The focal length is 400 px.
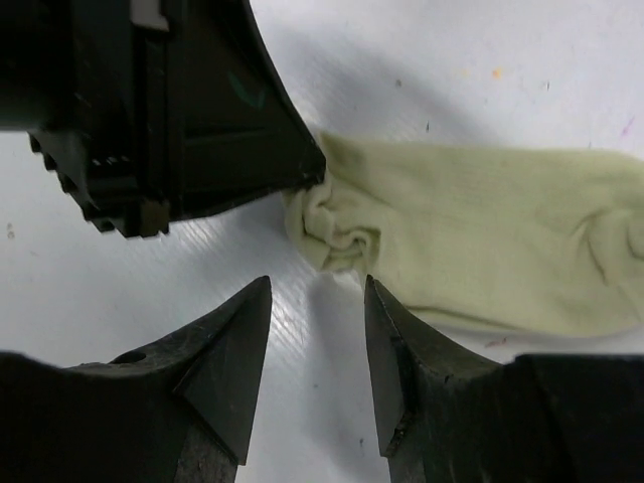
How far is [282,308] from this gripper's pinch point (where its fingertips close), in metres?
0.037

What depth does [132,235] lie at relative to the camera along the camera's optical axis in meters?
0.092

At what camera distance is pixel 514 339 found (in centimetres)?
15.8

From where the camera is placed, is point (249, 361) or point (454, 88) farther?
point (454, 88)

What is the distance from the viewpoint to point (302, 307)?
0.178 m

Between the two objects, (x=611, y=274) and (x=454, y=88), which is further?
(x=454, y=88)

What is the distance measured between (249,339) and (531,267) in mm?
111

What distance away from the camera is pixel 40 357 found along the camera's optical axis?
0.202 meters

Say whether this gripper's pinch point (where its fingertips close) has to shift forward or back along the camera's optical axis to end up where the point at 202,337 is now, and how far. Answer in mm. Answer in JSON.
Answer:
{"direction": "back", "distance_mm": 60}

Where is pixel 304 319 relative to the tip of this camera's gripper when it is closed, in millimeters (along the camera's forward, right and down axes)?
(28, -6, 17)

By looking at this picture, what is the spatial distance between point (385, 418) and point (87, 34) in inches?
4.03

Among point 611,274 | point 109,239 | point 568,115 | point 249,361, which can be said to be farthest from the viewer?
point 109,239

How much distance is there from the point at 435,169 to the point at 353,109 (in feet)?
0.166

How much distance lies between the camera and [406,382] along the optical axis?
69 mm

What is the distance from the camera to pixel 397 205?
167 millimetres

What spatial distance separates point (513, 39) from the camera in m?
0.177

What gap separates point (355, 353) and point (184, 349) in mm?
101

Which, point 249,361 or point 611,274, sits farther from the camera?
point 611,274

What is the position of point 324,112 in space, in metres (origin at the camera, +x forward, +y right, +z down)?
(0.190, -0.003, -0.061)

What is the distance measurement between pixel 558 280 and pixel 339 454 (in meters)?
0.113

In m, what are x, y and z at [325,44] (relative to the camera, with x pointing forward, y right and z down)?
(0.196, -0.002, -0.097)

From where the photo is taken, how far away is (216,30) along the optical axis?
0.114 m

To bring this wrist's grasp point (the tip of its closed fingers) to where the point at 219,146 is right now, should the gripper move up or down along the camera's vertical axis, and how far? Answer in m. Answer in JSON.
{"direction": "up", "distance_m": 0.049}

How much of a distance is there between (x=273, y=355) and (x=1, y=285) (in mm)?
160

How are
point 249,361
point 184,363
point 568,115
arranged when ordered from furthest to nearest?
point 568,115 → point 249,361 → point 184,363

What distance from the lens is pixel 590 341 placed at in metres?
0.151

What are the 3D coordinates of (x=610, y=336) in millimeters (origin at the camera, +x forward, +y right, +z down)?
(150, 107, 37)
